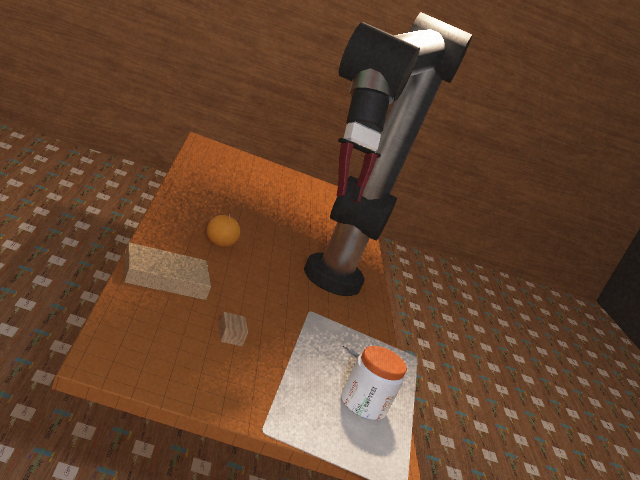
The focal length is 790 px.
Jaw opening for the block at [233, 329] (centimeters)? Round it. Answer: ~5cm
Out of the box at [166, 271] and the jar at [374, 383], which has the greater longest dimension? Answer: the box
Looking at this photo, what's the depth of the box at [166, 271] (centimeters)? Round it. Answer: ~151cm
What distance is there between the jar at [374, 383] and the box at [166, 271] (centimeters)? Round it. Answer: ~46cm
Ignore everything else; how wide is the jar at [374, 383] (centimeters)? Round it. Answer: ~9cm
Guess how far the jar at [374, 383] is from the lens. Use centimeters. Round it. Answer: ~135cm
